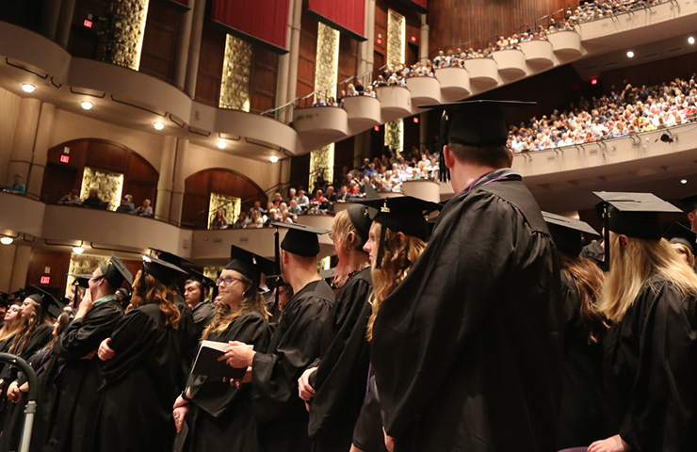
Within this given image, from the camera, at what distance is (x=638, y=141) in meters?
15.3

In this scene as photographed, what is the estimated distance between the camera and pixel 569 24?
66.2 feet

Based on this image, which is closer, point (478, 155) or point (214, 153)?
point (478, 155)

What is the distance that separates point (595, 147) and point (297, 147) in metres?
9.01

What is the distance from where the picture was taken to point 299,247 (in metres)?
3.54

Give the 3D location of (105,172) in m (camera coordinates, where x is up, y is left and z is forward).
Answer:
(1.60, 7.31, 16.52)

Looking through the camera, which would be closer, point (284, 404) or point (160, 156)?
point (284, 404)

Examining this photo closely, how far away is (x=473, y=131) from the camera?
1.92 m

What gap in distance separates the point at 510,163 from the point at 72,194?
1411cm

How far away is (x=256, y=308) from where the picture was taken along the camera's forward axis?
3.91 m

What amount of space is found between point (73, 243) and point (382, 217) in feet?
44.6

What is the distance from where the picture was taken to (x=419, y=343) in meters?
1.59

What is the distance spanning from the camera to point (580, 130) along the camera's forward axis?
1691 centimetres

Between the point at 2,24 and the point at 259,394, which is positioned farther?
the point at 2,24

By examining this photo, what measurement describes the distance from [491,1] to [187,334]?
2317 cm

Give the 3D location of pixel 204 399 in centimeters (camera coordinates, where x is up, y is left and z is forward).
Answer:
(-111, 92, 352)

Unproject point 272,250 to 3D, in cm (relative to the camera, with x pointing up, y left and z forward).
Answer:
(-65, 205, 1488)

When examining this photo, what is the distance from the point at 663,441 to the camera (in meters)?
2.00

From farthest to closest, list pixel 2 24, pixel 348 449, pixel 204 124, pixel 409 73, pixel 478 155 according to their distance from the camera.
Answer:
pixel 409 73, pixel 204 124, pixel 2 24, pixel 348 449, pixel 478 155

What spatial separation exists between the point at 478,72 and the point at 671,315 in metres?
18.3

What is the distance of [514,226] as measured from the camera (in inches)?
65.3

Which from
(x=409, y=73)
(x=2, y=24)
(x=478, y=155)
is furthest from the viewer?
(x=409, y=73)

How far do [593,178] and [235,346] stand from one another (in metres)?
16.2
